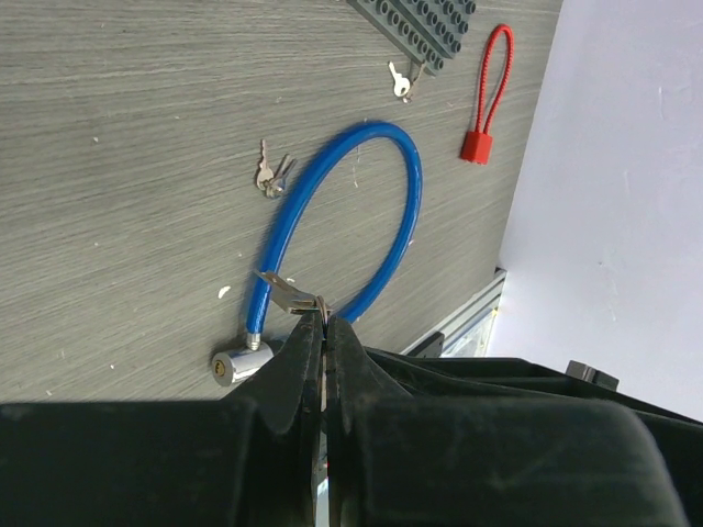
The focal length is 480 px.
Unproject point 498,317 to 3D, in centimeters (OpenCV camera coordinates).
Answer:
(25.2, 9.4, 83.0)

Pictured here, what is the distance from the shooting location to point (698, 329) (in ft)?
2.111

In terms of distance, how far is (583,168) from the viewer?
660mm

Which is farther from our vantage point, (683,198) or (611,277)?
(611,277)

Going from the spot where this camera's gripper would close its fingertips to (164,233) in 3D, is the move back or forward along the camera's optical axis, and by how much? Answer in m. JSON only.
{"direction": "forward", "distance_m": 0.118}

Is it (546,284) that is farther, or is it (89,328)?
(546,284)

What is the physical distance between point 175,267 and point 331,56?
173 millimetres

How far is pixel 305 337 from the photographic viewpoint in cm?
11.7

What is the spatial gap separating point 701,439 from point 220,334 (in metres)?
0.276

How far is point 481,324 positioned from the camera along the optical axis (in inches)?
31.06

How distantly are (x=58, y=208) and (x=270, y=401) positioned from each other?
0.192 meters

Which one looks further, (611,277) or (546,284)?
(546,284)

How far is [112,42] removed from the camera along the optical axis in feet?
0.688

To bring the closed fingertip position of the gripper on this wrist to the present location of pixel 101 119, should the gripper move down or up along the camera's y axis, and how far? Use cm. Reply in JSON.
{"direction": "up", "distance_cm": 8.7}

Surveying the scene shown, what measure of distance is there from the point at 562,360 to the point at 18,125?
2.594 feet

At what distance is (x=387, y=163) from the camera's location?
0.418 m

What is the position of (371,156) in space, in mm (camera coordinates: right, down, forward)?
(17, -89, 397)

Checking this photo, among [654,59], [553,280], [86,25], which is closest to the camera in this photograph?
[86,25]

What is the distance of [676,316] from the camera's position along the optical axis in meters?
0.654

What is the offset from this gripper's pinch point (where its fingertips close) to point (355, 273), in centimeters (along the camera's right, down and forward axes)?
(1.3, -0.9, 29.4)

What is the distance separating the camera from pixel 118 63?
215mm

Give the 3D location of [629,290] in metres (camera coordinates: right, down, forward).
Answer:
(0.390, 0.038, 0.679)

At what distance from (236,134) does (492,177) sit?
418 millimetres

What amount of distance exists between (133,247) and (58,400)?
0.306 ft

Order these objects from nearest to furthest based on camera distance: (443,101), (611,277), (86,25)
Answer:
(86,25), (443,101), (611,277)

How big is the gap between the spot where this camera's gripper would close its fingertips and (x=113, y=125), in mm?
154

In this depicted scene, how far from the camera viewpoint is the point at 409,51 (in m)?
0.372
